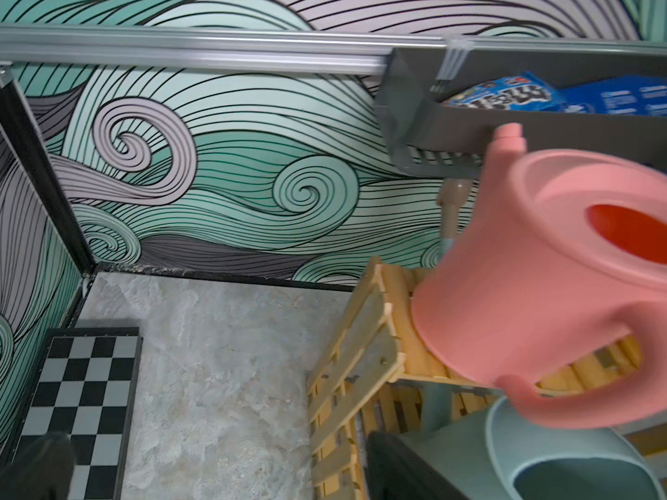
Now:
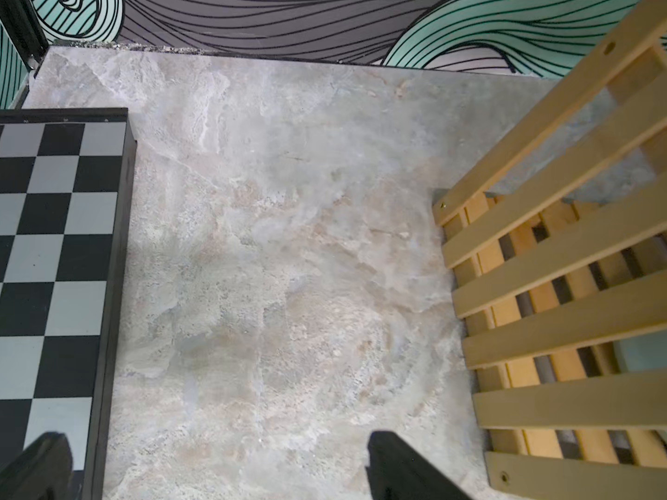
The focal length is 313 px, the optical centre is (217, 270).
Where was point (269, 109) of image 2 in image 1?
[219, 315]
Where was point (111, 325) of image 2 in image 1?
[123, 459]
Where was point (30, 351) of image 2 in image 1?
[83, 473]
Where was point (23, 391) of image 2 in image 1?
[79, 496]
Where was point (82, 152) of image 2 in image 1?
[114, 355]
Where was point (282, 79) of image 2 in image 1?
[228, 295]
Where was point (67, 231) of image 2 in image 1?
[104, 404]
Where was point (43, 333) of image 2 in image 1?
[89, 464]
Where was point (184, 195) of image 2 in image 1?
[167, 374]
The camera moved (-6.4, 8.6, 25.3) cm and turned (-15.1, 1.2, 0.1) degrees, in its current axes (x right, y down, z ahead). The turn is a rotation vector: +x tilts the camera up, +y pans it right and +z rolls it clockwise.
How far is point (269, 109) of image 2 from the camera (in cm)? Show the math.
Same point in image 1: (219, 315)
Lens distortion: small, but non-square pixels can throw off triangulation
Depth by eye ~ 33.4 cm
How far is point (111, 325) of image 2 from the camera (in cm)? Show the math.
Same point in image 1: (123, 459)
Lens distortion: small, but non-square pixels can throw off triangulation
Depth by eye ~ 22.5 cm
